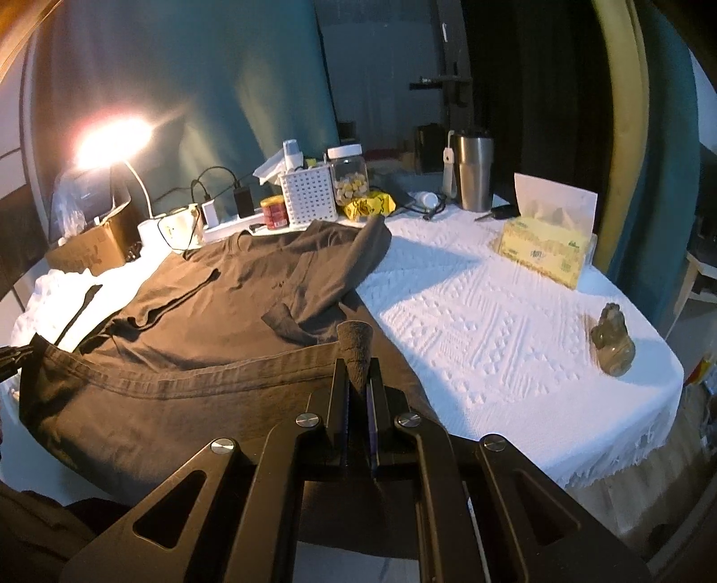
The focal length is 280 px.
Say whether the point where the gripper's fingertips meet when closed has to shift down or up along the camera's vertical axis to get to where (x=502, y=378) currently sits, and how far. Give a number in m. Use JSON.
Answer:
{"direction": "down", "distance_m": 0.033}

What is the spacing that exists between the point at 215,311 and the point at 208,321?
0.020 m

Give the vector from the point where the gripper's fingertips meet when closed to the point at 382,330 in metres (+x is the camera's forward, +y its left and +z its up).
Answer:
(0.120, -0.023, 0.003)

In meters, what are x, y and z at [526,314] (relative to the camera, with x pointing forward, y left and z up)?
(0.249, -0.178, -0.021)

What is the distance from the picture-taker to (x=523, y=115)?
50.2 cm

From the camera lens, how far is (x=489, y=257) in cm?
34.8

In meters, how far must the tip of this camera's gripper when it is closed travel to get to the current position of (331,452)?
0.063

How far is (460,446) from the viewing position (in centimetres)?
6.8

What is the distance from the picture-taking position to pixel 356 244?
333 mm

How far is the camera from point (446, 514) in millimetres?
41

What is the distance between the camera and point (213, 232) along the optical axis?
54.9 centimetres

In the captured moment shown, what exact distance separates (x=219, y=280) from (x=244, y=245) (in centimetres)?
11.0

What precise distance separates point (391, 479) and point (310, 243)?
0.373 m

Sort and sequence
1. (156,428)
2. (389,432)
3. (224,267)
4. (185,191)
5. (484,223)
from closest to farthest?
(389,432) → (156,428) → (224,267) → (484,223) → (185,191)

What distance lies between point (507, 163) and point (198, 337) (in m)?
0.709

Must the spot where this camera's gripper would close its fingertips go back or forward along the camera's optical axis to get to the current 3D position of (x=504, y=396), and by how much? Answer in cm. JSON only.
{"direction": "forward", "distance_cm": 5.3}

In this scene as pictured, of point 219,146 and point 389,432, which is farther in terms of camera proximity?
point 219,146

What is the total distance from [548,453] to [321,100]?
1.972 feet

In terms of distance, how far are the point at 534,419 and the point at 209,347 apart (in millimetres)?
312

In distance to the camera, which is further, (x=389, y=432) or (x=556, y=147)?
(x=556, y=147)

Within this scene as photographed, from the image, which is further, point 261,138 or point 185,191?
point 185,191

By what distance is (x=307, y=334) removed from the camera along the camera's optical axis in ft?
0.822

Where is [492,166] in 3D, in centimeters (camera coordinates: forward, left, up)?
(43.9, -25.9, 24.0)

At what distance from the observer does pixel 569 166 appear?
507 mm

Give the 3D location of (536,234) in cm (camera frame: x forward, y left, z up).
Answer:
(29.1, -22.8, 7.5)

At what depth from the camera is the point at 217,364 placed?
0.245 metres

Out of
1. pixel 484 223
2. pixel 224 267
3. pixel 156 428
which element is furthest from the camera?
pixel 484 223
